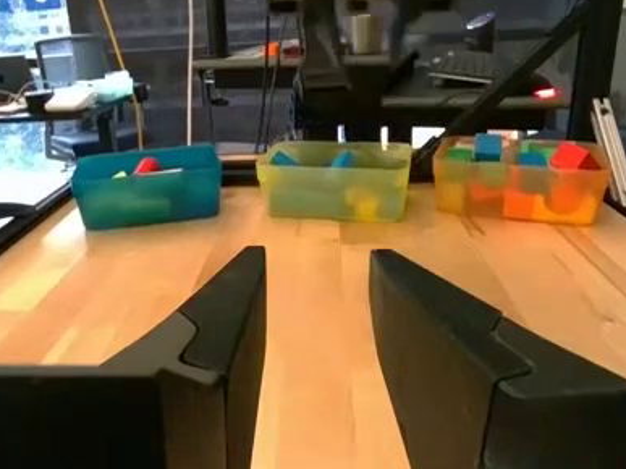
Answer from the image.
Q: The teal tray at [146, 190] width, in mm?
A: 178 millimetres
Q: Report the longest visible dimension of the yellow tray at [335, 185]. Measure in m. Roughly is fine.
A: 0.18 metres
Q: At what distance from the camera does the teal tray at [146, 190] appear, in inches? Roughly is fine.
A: 25 inches
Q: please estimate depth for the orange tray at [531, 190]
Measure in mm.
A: 586 millimetres
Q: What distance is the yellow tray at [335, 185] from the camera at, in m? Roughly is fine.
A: 0.62 metres
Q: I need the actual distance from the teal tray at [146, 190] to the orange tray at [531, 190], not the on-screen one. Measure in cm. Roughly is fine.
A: 45 centimetres
